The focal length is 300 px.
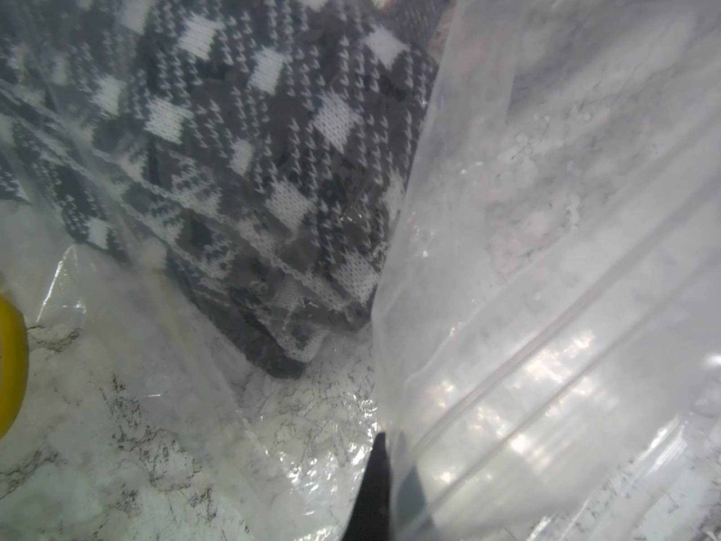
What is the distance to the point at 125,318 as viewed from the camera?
23.6cm

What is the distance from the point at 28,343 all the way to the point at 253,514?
23.4 cm

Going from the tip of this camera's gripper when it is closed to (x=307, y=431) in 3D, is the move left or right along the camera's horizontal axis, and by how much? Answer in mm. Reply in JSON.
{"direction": "left", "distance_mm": 39}

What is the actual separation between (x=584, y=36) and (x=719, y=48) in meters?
0.06

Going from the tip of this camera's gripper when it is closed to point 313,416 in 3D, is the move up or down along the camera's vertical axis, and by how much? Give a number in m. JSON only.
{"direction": "down", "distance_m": 0.035}

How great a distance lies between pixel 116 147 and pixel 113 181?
0.059 ft

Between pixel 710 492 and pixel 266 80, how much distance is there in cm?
27.0

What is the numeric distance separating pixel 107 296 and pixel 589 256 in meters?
0.32

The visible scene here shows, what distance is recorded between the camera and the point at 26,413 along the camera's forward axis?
0.883 ft

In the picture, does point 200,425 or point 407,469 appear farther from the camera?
point 200,425

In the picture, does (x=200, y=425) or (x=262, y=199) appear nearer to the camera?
(x=262, y=199)

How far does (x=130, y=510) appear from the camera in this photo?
0.772 ft

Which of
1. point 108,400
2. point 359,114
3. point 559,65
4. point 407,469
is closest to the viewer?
point 407,469

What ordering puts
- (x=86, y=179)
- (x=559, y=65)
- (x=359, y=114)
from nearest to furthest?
1. (x=359, y=114)
2. (x=559, y=65)
3. (x=86, y=179)

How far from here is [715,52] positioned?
0.431ft

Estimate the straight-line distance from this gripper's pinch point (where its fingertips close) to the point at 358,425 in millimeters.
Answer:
95

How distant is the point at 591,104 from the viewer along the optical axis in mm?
143

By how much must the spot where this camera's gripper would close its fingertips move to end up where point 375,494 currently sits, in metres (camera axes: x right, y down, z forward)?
(-0.003, -0.004, -0.027)

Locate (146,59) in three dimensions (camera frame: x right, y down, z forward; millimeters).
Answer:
(-97, -90, 145)

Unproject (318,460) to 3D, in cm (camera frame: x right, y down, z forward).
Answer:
(-2.5, 11.1, 19.0)

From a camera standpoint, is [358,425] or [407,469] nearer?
[407,469]

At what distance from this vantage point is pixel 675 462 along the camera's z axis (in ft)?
0.45

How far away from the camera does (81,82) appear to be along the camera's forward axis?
0.513ft

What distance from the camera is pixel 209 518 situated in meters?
0.21

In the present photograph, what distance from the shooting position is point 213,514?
214 mm

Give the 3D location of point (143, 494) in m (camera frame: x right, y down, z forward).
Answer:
(-0.159, 0.155, 0.232)

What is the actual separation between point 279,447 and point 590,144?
0.788 feet
